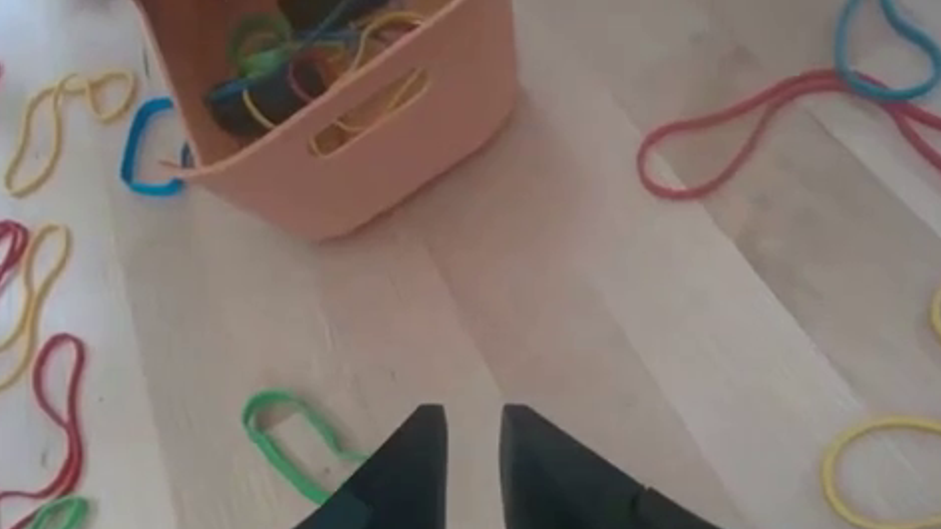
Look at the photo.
is it lined up with the orange bin at x=317, y=190 within 20 millimeters or not
no
if the hand moves 70 millimeters straight ahead, does it still fall short of the orange bin at x=317, y=190
yes
